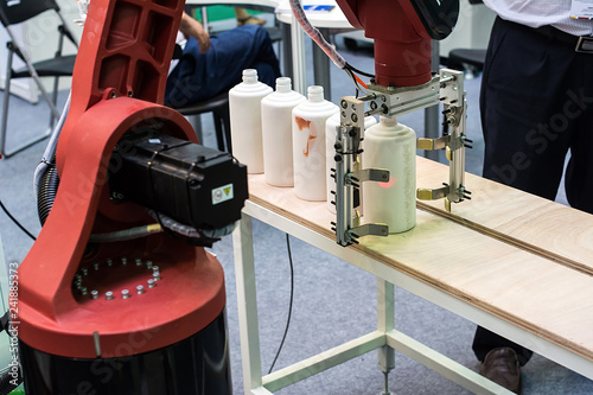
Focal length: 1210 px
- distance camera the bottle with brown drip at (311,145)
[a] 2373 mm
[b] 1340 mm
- [a] 2373 mm
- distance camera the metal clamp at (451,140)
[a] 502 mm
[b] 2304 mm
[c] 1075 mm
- [b] 2304 mm
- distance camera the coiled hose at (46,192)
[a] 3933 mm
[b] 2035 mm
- [b] 2035 mm
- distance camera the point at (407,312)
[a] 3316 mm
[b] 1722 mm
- [a] 3316 mm
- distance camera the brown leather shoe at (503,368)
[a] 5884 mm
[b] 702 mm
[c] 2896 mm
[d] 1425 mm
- [c] 2896 mm
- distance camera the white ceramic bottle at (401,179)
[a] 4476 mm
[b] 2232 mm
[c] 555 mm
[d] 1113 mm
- [b] 2232 mm
